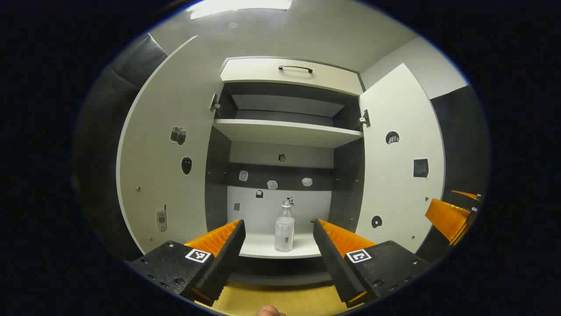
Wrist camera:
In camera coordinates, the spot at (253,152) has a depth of 628 millimeters.
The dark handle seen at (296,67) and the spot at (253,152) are 445 millimeters apart.
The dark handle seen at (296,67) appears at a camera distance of 395 millimeters.
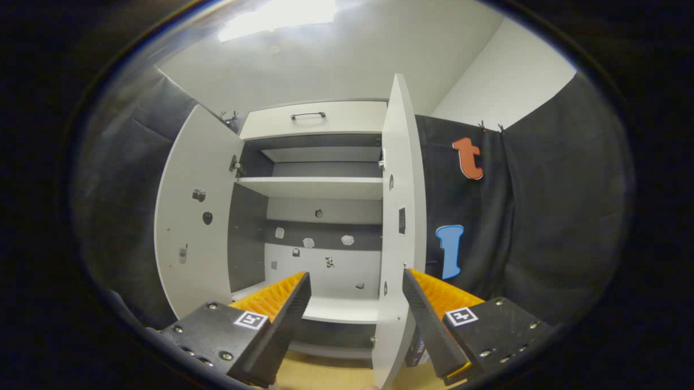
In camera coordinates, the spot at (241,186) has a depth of 575 millimeters.
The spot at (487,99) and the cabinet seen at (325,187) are 1681 millimeters apart.
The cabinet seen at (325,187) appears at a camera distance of 603 millimeters.
